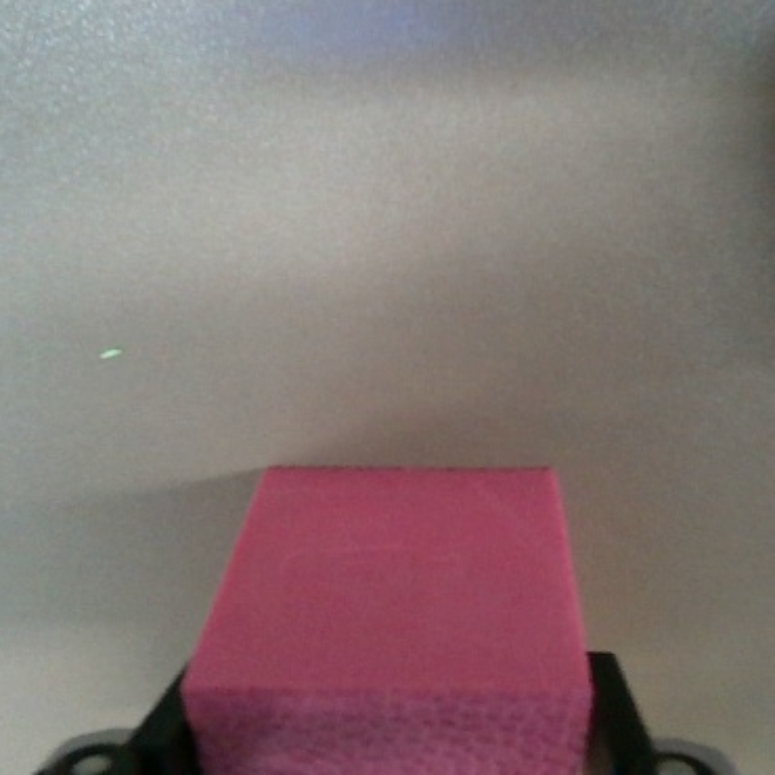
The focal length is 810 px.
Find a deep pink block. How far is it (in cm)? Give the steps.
Pixel: (388, 688)
Endpoints: (185, 682), (589, 682)
Size in pixels = 589 - 185 = 404 px
Real size ≈ 5.9 cm
Distance from the camera = focal length · real size / size in pixels = 810 · 5.9 / 404 = 11.8 cm
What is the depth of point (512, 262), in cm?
14.9
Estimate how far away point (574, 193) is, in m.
0.143
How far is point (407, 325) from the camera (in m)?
0.155
